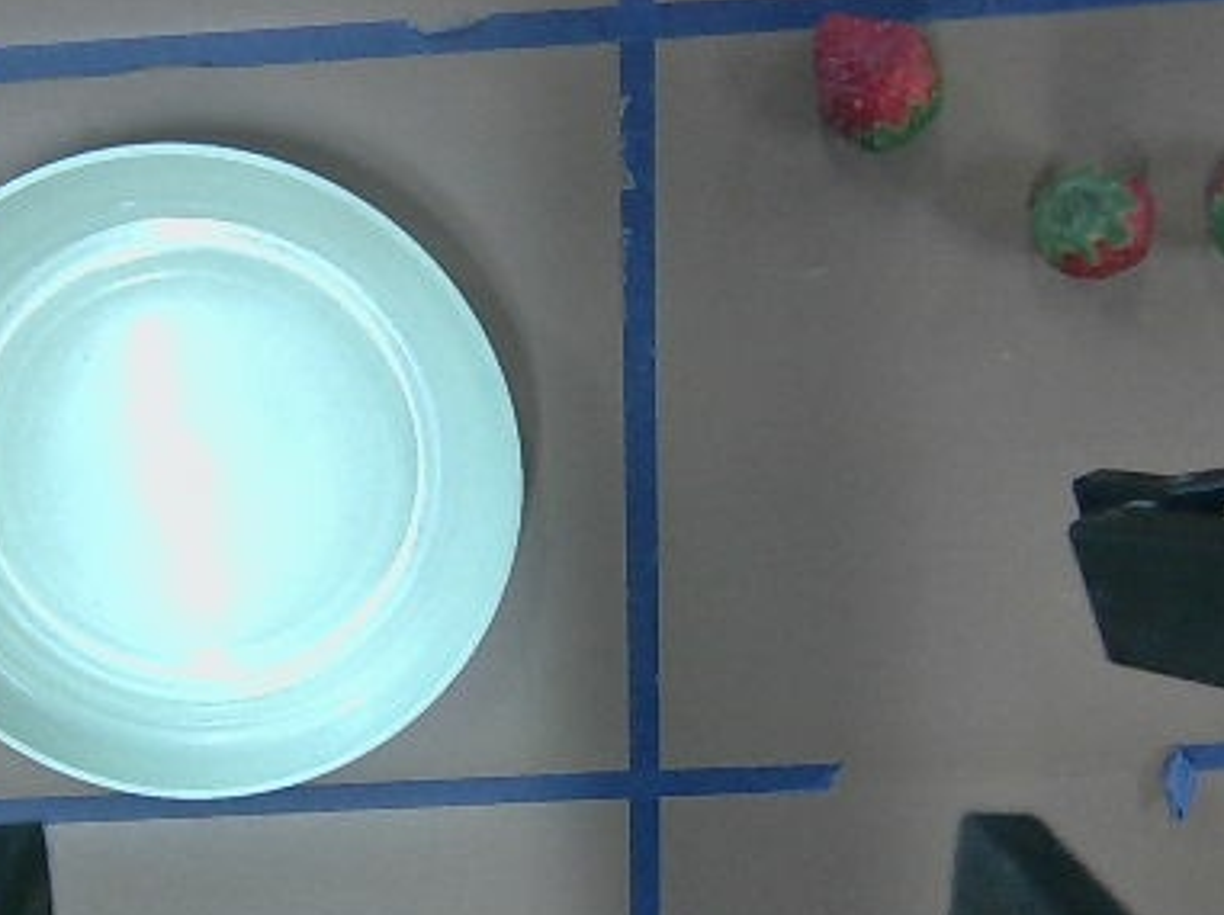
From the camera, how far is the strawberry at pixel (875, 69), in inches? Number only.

15.6

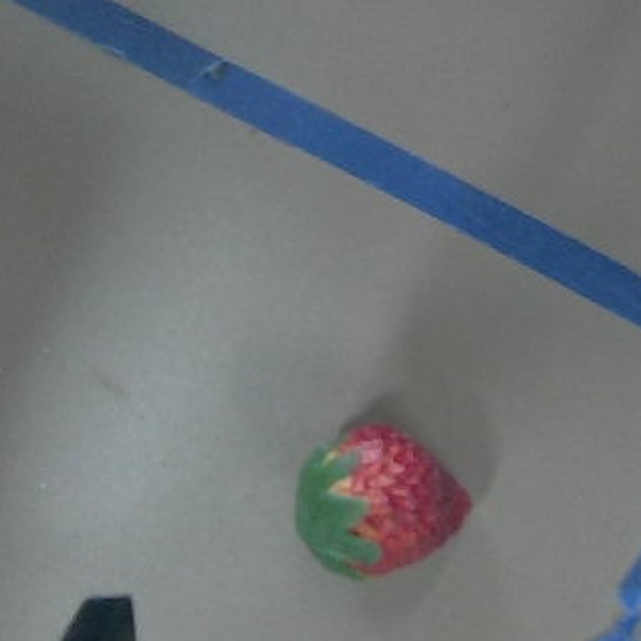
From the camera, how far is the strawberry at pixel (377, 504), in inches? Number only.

7.2

